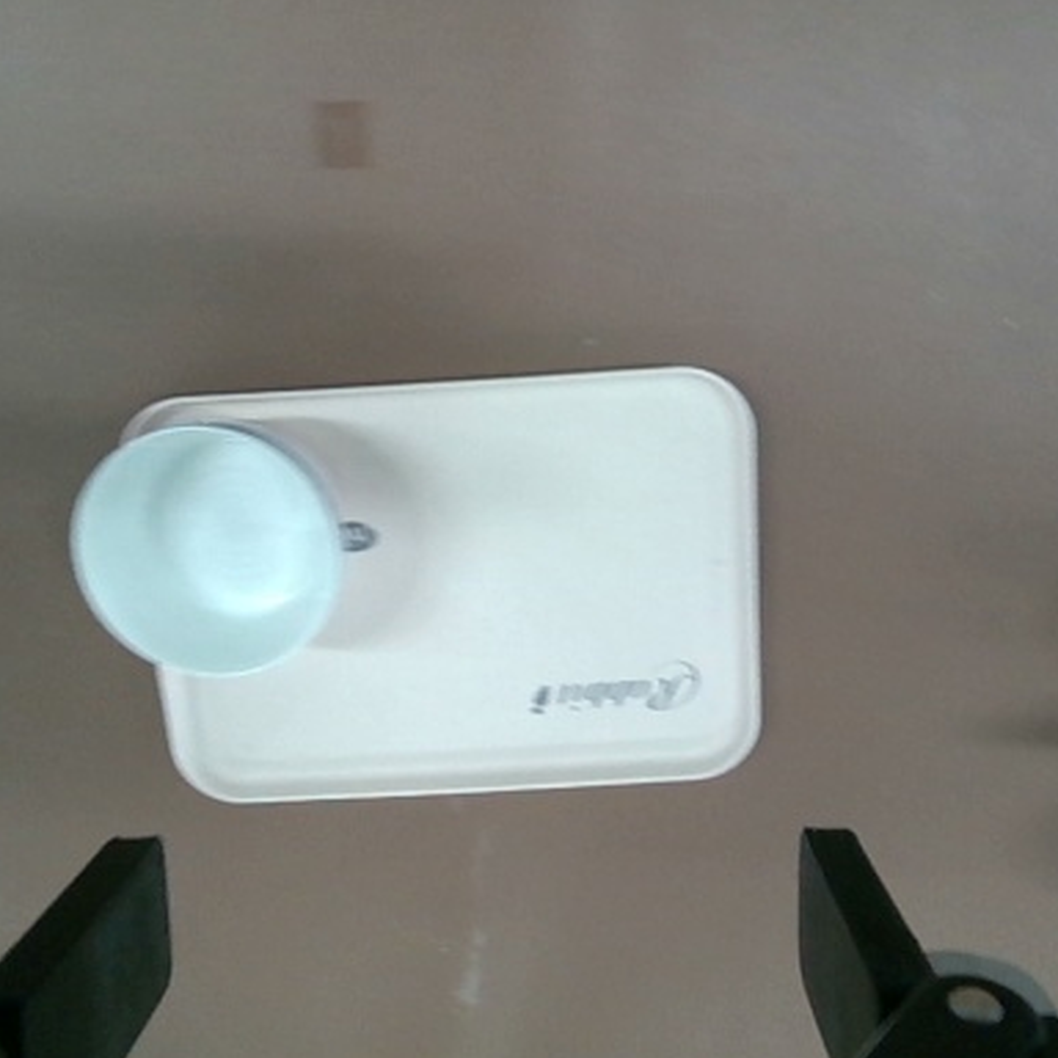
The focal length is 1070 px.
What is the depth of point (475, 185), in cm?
49.4
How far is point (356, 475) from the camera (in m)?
0.53
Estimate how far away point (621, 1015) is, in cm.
60.7
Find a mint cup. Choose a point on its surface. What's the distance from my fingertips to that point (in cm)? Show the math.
Where the fingertips would meet: pixel (490, 851), depth ≈ 16.4 cm
Mint cup: pixel (202, 524), depth ≈ 51.8 cm
Forward = object depth − fingertip depth = 51.8 − 16.4 = 35.4 cm
Right of the fingertips ≈ -16.2 cm
Down from the fingertips ≈ -2.5 cm
Distance = √(forward² + right² + down²) = √(35.4² + (-16.2)² + (-2.5)²) = 39.0 cm
